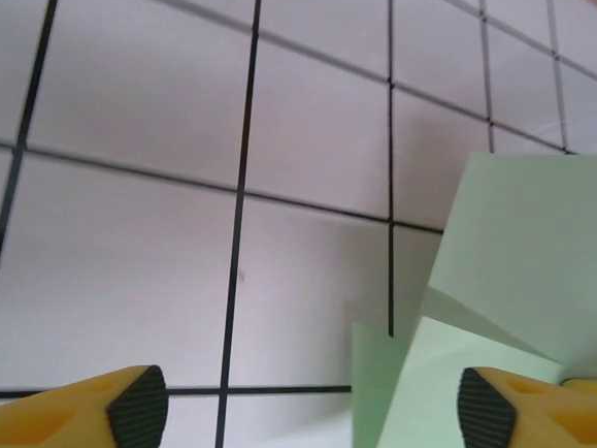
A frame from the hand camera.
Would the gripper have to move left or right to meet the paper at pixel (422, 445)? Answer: Right.
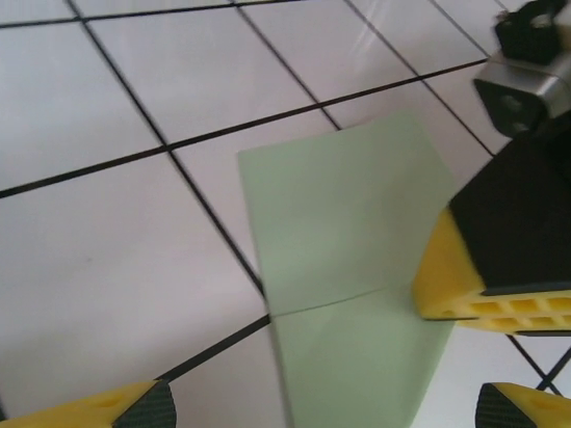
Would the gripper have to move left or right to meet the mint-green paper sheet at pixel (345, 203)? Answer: Right.
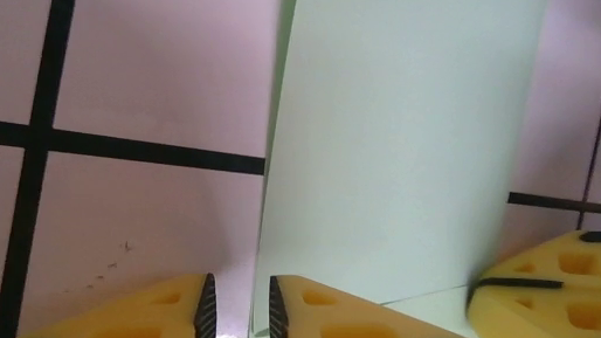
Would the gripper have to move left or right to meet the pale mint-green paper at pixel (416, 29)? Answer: Right.
